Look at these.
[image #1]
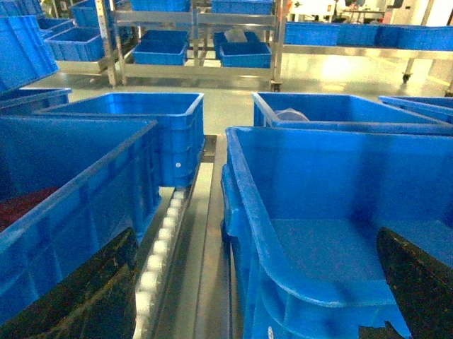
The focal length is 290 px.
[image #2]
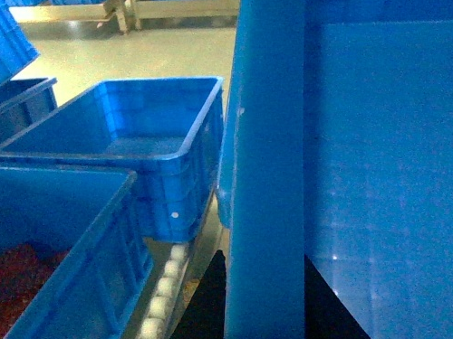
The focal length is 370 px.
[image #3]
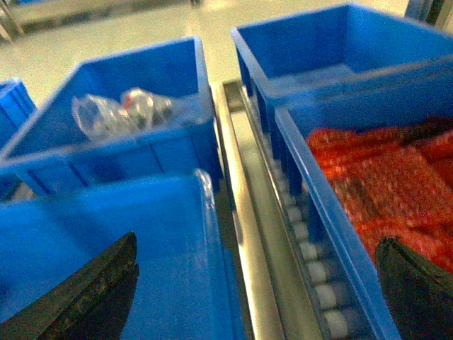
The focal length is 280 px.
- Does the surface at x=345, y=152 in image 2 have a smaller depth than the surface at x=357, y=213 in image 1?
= yes
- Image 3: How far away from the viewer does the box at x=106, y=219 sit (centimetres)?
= 37.9
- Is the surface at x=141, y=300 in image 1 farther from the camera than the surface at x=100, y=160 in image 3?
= no
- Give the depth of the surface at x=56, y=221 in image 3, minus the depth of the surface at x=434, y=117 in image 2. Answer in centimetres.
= 12.0
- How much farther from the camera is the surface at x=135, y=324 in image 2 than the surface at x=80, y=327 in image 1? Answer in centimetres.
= 43.2
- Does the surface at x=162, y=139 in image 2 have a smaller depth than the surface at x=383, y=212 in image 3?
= no
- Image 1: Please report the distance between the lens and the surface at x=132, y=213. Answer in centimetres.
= 44.2
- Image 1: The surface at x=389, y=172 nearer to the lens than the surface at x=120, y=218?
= no
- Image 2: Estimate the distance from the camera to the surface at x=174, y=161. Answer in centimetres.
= 52.5
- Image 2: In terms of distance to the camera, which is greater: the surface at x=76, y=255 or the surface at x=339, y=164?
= surface at x=76, y=255
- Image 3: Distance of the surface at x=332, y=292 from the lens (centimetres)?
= 37.8
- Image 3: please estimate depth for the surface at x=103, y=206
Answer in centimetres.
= 36.2
